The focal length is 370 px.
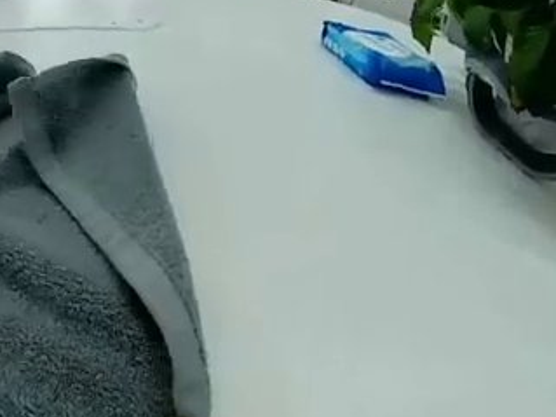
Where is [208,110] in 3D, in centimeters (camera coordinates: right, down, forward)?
(-5.1, -7.6, 27.5)

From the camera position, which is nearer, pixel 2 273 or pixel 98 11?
pixel 2 273

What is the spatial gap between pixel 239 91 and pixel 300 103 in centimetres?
5.4

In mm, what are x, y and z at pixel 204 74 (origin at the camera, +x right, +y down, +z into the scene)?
(-64, -129, 330)

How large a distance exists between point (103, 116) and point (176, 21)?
1.170 ft

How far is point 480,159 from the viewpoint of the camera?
1.077ft

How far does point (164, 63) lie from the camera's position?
0.339m

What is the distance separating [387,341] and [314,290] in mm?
42

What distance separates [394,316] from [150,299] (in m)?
0.114

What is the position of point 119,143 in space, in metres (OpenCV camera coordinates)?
(-0.084, -0.037, 0.185)

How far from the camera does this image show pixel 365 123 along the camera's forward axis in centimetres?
31.4

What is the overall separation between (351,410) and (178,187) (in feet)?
0.478

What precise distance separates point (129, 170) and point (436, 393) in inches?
7.19

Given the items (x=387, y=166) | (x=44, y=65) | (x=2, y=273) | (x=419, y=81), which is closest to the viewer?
(x=2, y=273)

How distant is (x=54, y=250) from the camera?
13.3 cm

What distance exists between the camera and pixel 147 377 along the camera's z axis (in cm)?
11.1

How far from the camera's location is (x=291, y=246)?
0.611 feet

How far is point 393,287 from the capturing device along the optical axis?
0.595 feet

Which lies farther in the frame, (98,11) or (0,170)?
(98,11)

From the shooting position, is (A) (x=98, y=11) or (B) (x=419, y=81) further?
(A) (x=98, y=11)

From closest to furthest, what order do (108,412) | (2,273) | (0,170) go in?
(108,412)
(2,273)
(0,170)

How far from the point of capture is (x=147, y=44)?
0.383 m

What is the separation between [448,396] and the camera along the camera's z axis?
0.141 meters
